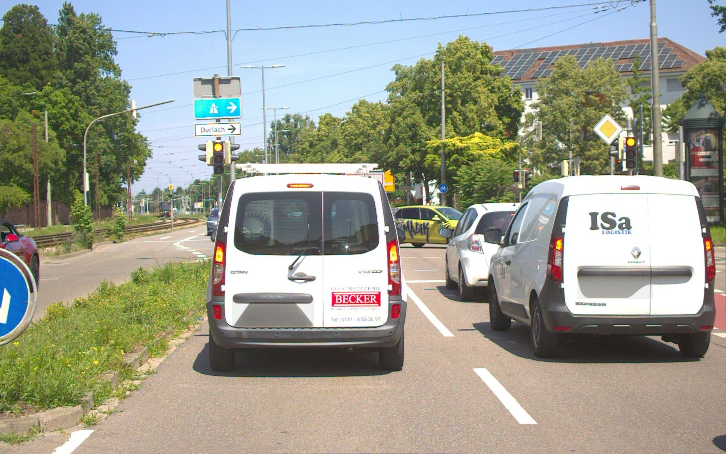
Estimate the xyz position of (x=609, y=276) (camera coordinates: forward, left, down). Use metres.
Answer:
(12.08, -2.32, 0.50)

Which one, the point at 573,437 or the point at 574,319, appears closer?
the point at 573,437

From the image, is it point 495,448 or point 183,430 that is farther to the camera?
point 183,430

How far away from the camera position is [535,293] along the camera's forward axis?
13.3 metres

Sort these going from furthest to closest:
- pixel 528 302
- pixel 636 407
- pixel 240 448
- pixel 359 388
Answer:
1. pixel 528 302
2. pixel 359 388
3. pixel 636 407
4. pixel 240 448

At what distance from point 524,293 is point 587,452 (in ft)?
20.0

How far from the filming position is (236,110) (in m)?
32.9

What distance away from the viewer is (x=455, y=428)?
28.8ft

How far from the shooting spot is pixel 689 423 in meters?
9.00

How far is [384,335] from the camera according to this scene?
11.1 meters

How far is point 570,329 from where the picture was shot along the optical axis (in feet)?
39.5

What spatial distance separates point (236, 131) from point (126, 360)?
22148 mm

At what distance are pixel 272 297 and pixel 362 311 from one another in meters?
0.78

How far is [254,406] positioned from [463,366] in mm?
2942

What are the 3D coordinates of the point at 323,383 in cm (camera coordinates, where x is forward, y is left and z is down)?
(1092, 32, 135)

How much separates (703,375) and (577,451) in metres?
3.99

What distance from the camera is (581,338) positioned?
41.6ft

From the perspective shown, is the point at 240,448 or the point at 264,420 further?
the point at 264,420

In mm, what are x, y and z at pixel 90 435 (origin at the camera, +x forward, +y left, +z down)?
(8530, 1781, 1391)

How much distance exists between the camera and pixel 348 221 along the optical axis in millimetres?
11177

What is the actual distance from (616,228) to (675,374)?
146 centimetres

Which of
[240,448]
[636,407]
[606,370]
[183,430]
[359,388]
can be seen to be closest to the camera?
[240,448]

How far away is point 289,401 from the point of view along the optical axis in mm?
9943
